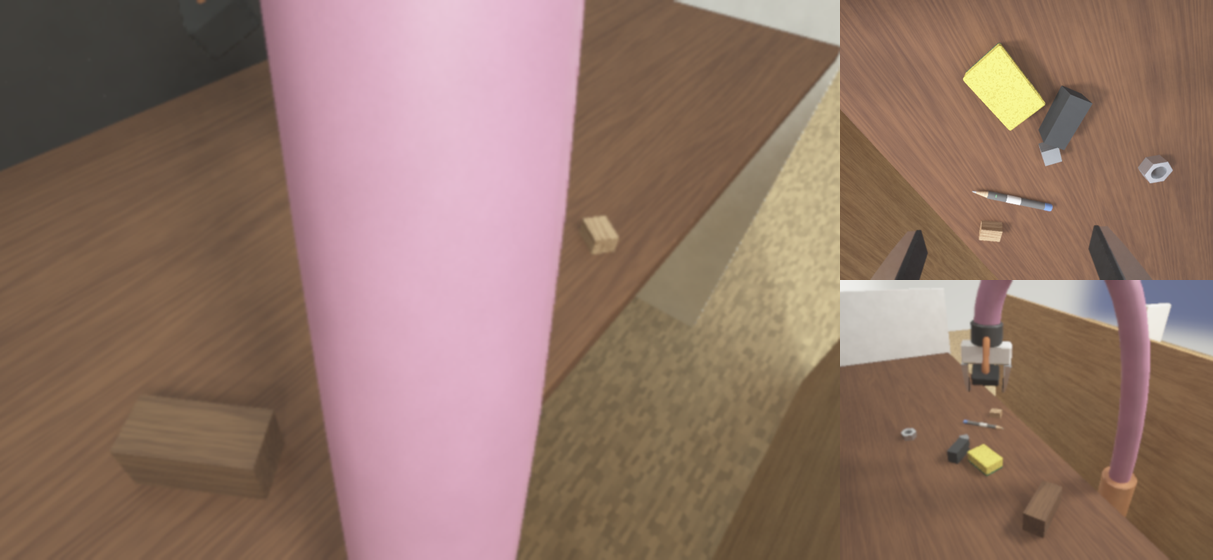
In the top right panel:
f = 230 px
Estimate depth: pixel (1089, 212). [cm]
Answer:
43.8 cm.
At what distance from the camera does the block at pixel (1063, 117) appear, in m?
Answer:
0.289 m.
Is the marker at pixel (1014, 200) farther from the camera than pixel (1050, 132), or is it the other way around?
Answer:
The marker at pixel (1014, 200).
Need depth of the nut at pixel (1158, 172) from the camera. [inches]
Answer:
15.6 in.
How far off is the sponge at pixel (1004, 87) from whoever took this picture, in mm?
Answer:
265 mm.
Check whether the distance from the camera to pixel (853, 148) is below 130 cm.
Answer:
Yes.
